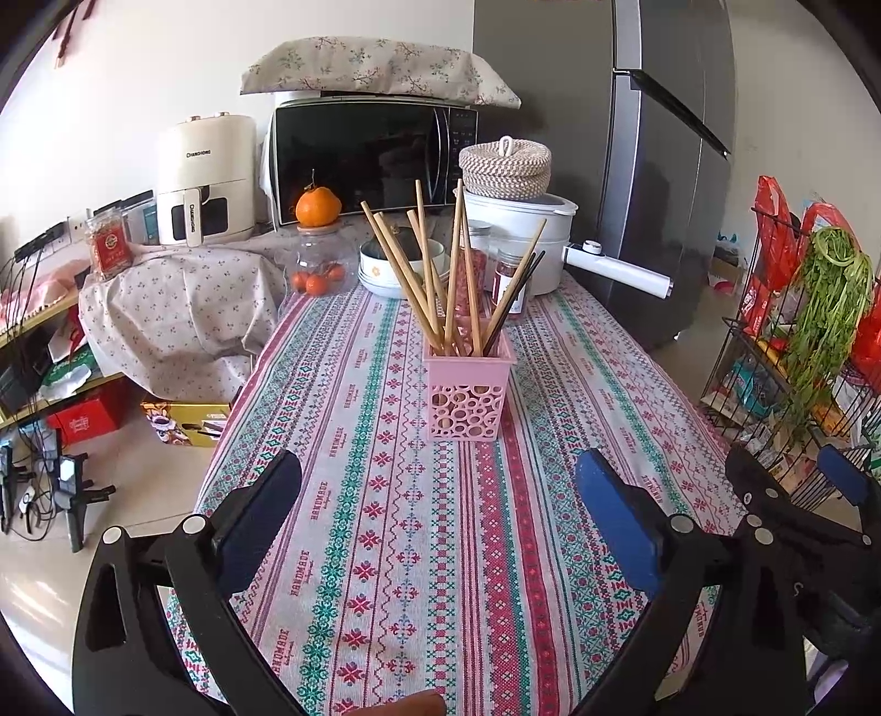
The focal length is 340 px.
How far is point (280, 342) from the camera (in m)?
0.462
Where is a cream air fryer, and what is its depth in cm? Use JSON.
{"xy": [205, 183], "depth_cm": 48.8}
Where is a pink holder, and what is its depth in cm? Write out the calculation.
Location: (467, 393)
Opposite edges: (427, 393), (506, 390)
Apparent size = √((506 − 427)² + (393 − 390)²) = 79 px
Real size ≈ 7.0 cm
Depth = focal length × real size ÷ apparent size = 340 × 7.0 ÷ 79 = 30.1 cm
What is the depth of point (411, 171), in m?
0.657
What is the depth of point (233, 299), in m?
0.603
